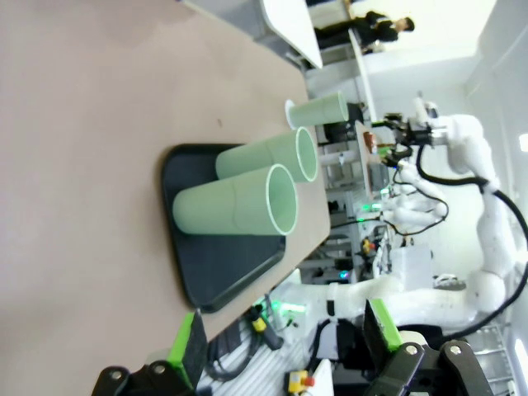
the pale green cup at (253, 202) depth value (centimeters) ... 33.3
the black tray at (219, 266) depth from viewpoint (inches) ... 19.3
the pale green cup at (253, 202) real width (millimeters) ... 71
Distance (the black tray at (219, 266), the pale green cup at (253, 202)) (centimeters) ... 20.0
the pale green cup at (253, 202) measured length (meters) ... 0.172
